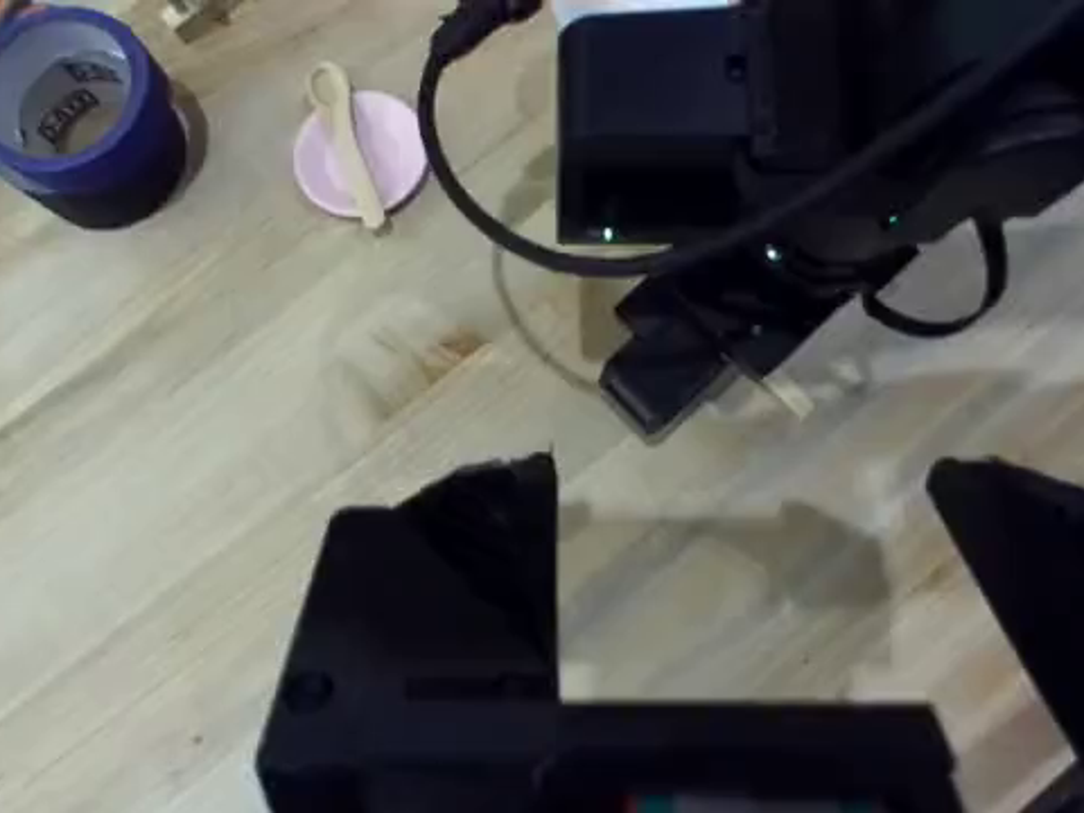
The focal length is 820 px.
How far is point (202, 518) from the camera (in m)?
0.456
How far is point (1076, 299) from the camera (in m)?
0.454
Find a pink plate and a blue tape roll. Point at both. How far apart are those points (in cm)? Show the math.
Pink plate: pixel (387, 123), depth ≈ 48.6 cm
Blue tape roll: pixel (75, 127), depth ≈ 50.4 cm
Difference in the image plane ≈ 19.5 cm
Depth difference = 50.4 − 48.6 = 1.8 cm
Total distance = √(difference in the image plane² + depth difference²) = √(19.5² + 1.8²) = 19.6 cm
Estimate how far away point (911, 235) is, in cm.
25.4
